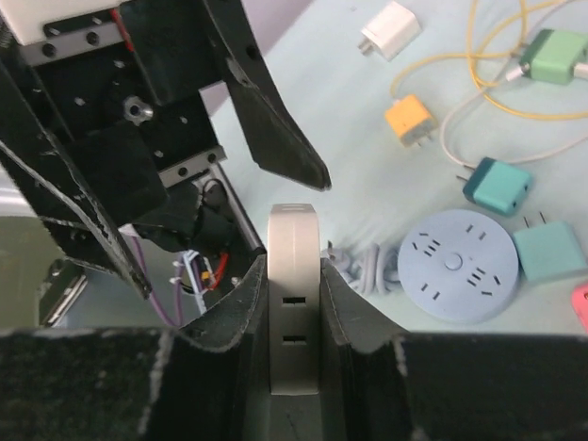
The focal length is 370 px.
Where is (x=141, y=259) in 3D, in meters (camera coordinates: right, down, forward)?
(-0.282, 0.072, 0.684)

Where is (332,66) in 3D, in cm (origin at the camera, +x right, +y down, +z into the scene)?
(5.7, -23.2, 55.4)

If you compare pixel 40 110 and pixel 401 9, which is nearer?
pixel 40 110

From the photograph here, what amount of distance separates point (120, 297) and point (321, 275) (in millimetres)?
662

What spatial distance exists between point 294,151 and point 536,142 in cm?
28.5

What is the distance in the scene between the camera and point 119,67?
0.19 meters

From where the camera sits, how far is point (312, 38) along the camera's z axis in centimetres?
60.8

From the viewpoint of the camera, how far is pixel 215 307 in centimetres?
9.4

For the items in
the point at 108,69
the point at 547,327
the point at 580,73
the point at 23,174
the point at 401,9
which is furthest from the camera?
the point at 401,9

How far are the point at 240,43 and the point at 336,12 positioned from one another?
0.48 m

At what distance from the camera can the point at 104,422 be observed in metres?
0.03

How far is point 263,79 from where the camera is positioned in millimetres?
188

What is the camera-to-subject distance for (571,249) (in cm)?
27.7

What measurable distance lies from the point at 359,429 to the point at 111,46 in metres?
0.21

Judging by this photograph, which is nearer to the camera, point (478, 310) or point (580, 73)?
point (478, 310)

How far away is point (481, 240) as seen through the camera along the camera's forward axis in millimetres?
316

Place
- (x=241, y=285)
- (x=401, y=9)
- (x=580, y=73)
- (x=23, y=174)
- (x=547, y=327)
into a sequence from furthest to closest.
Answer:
(x=401, y=9), (x=580, y=73), (x=547, y=327), (x=23, y=174), (x=241, y=285)

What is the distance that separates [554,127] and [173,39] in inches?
13.37

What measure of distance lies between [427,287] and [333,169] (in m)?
0.21

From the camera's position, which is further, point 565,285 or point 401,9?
point 401,9

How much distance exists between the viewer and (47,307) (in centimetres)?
81.5

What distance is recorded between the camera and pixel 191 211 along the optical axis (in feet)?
1.50

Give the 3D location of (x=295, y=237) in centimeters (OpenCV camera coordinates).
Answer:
(0.0, 0.6, 11.7)
